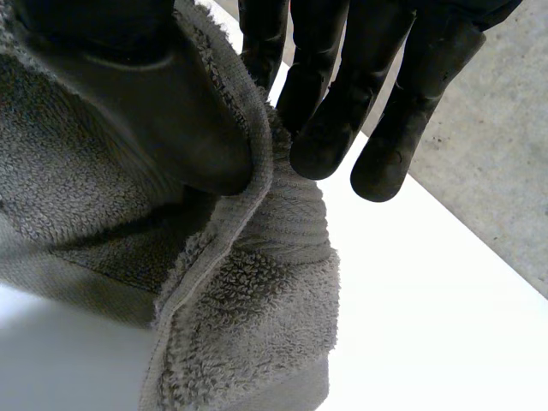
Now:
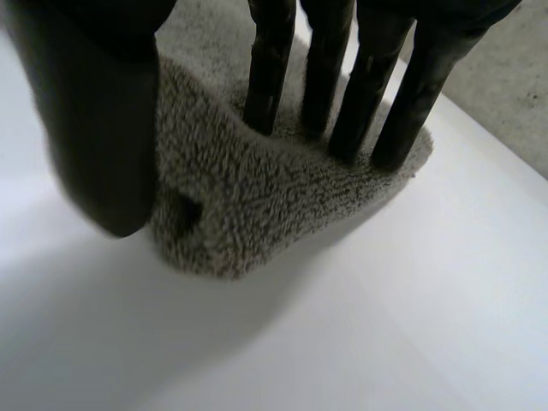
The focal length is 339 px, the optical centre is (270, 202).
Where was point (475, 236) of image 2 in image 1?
[388, 277]
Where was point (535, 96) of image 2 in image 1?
[439, 139]
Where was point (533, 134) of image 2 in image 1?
[439, 172]
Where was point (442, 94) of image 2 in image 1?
[362, 133]
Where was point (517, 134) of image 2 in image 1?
[427, 172]
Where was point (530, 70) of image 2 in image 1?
[434, 117]
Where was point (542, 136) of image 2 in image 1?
[446, 175]
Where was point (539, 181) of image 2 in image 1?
[446, 215]
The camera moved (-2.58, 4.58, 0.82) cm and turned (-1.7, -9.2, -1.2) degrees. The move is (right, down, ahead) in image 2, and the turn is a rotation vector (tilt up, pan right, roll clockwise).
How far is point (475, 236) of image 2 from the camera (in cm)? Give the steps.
Match in image 1: (388, 277)
Lens distortion: small
Corrected for the turn = (388, 277) rotated by (1.7, 9.2, 1.2) degrees = (451, 275)
Disparity in y = 275 − 236 = 39 px
Pixels from centre = 275 − 202 = 73 px
Depth = (focal length × move down − pixels from centre × move ahead) ÷ disparity = (339 × 4.58 − 73 × 0.82) ÷ 39 = (1552.62 − 59.86) ÷ 39 = 1492.76 ÷ 39 = 38.3 cm
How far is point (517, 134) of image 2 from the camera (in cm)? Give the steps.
Match in image 1: (427, 172)
Lens distortion: small
Corrected for the turn = (427, 172) rotated by (1.7, 9.2, 1.2) degrees = (501, 163)
Disparity in y = 163 − 134 = 29 px
Pixels from centre = 163 − 202 = -39 px
Depth = (focal length × move down − pixels from centre × move ahead) ÷ disparity = (339 × 4.58 − (-39) × 0.82) ÷ 29 = (1552.62 − (-31.98)) ÷ 29 = 1584.6 ÷ 29 = 54.6 cm
